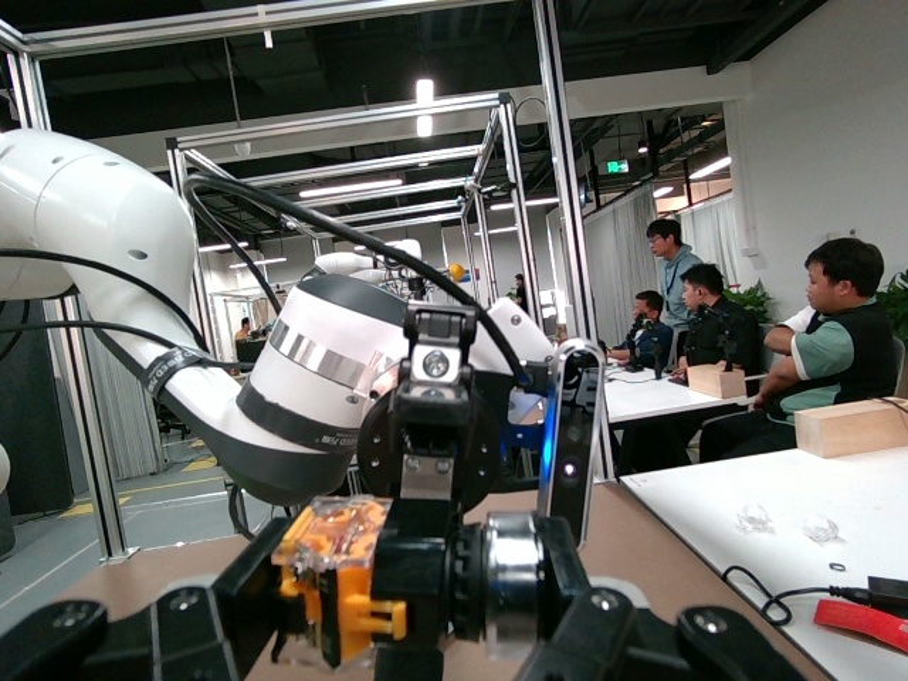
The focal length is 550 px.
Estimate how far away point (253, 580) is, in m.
0.123
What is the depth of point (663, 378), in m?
2.539
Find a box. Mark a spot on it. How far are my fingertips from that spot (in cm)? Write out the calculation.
Where the fingertips would meet: at (421, 543), depth ≈ 16.4 cm
Box: at (871, 424), depth ≈ 122.4 cm
Ahead = object depth - fingertip depth = 122.4 - 16.4 = 106.0 cm
Right of the fingertips ≈ 94.3 cm
Down from the fingertips ≈ 12.5 cm
Straight-line distance = sqrt(ahead^2 + right^2 + down^2) = sqrt(106.0^2 + 94.3^2 + 12.5^2) = 142.4 cm
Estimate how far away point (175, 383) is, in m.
0.384
